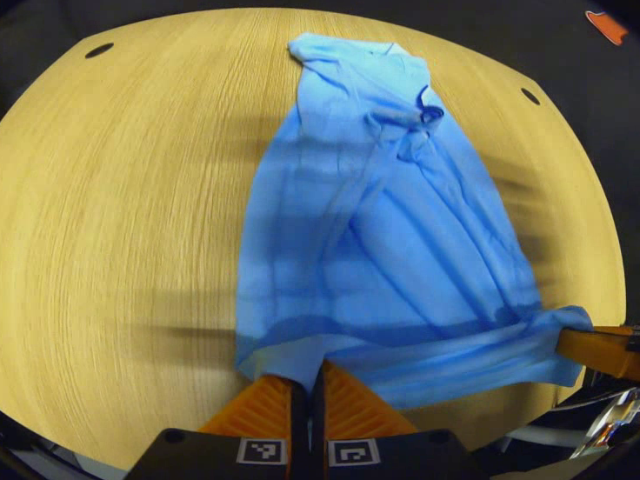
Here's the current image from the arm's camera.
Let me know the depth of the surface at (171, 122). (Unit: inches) 5.8 in.
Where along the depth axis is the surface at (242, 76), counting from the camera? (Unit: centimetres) 16.5 cm.
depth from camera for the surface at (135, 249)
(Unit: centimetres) 12.6 cm.
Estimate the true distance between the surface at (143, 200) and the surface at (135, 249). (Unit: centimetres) 3.2 cm.
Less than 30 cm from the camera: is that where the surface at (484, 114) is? Yes.
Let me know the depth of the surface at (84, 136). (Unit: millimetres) 134 mm.
